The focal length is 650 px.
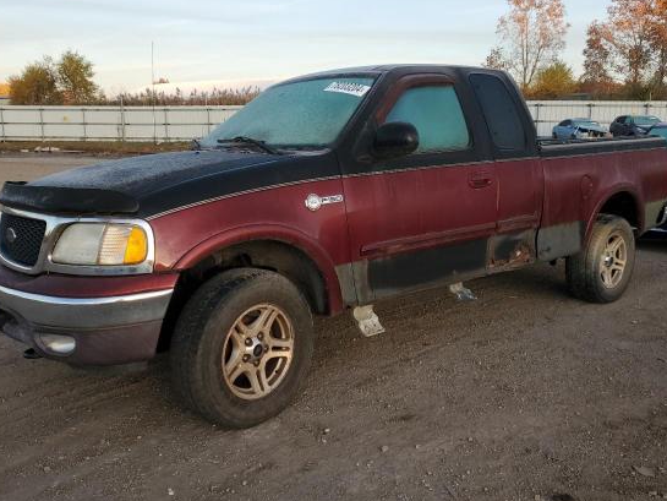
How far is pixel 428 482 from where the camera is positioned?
295cm

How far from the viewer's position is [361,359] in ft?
14.6

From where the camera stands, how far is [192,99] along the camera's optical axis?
4056 centimetres

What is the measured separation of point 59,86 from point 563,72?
4612 cm

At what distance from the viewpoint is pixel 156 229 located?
3.07 meters

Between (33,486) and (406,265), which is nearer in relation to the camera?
(33,486)

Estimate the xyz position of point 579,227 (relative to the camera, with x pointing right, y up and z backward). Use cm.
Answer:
(197, 19, -527)

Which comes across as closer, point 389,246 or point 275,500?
point 275,500

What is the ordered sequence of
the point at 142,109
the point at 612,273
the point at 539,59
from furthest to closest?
the point at 539,59
the point at 142,109
the point at 612,273

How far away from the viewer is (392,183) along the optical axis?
3.93m

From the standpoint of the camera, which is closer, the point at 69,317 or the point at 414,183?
the point at 69,317

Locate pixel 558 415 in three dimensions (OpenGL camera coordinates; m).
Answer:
(1.22, -0.89, -3.58)

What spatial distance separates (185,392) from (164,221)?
87cm

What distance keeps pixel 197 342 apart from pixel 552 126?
33.9 metres

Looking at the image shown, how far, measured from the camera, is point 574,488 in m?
2.90

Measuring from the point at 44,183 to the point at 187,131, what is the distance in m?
32.1

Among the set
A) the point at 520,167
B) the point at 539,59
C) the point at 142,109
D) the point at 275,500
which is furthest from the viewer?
the point at 539,59

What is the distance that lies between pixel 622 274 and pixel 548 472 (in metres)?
3.26

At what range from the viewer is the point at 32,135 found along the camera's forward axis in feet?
116

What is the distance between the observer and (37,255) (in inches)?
129

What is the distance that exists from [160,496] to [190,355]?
2.14 feet

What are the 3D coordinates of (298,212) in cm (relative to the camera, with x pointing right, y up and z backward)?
(-19, 21, -352)

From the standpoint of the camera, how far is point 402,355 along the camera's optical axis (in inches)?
177
